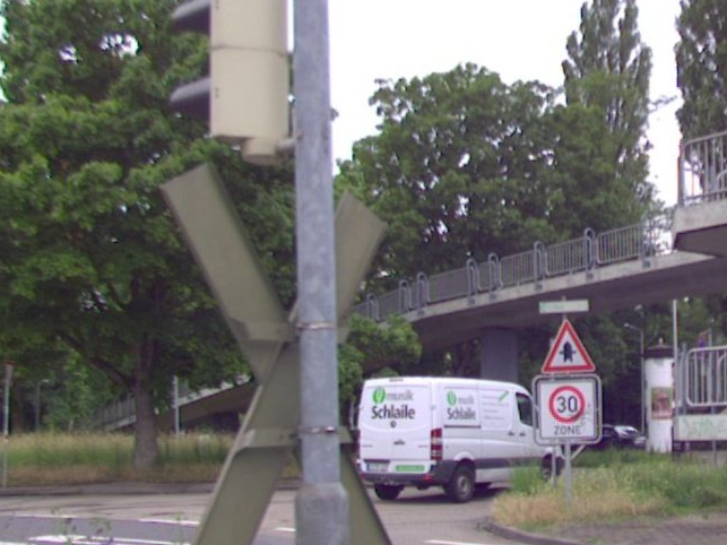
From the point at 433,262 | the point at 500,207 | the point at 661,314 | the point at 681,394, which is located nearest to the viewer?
the point at 681,394

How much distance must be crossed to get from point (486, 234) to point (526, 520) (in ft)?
86.1

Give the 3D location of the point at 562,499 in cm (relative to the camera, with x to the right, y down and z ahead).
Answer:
(309, 344, 1727)

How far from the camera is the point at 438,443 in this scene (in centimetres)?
2068

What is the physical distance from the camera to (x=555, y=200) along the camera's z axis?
41791 millimetres

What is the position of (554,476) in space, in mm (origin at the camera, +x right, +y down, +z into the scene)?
(3169, 3301, 18521)

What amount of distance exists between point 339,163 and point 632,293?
90.2 feet

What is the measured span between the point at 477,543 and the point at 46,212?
17312 millimetres

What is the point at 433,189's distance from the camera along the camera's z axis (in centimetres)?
4536

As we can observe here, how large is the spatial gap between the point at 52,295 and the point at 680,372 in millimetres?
17372

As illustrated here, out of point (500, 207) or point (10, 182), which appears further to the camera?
point (500, 207)

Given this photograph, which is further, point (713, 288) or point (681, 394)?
point (713, 288)

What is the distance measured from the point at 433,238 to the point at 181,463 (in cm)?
1566

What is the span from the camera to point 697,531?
46.3 ft

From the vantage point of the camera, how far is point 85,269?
27.8 meters

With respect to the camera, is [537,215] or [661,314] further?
[661,314]

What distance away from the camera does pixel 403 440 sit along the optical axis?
20656mm

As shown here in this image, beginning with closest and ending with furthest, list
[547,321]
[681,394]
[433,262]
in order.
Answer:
[681,394] → [547,321] → [433,262]

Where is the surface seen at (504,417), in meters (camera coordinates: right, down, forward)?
(2.84, 2.84, 22.70)

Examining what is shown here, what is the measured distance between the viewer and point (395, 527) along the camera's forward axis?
1779cm

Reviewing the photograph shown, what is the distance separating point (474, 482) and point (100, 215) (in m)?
10.6

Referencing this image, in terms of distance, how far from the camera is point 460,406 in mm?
21523

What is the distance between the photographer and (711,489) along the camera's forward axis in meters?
18.3
